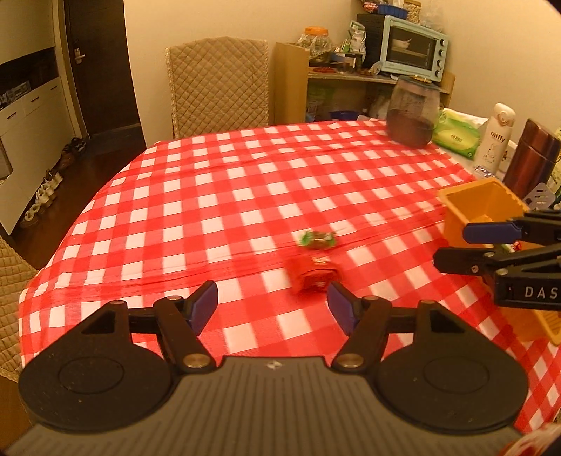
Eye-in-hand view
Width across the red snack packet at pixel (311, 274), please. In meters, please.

0.036

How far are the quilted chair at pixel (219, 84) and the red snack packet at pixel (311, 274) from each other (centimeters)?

98.9

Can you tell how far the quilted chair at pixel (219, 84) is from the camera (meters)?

0.975

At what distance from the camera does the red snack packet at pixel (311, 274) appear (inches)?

10.1

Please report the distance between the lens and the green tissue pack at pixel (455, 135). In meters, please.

0.541

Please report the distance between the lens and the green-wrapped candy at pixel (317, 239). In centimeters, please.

30.8

